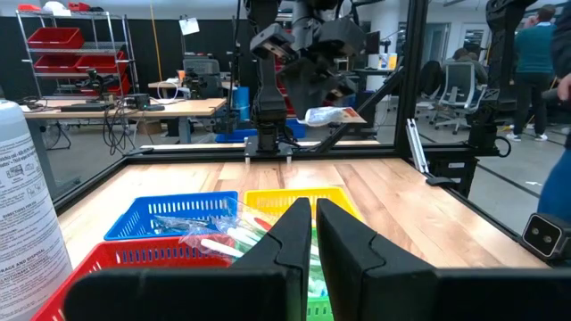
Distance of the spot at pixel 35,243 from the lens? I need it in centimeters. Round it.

About 25cm.

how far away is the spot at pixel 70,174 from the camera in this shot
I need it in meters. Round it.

The depth is 2.87m.

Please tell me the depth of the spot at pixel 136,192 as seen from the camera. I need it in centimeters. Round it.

Roughly 57cm.

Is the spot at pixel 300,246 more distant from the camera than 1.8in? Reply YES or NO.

YES.

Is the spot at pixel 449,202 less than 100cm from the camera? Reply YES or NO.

YES.

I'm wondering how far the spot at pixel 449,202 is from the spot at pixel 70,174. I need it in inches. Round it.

Best guess: 134in.

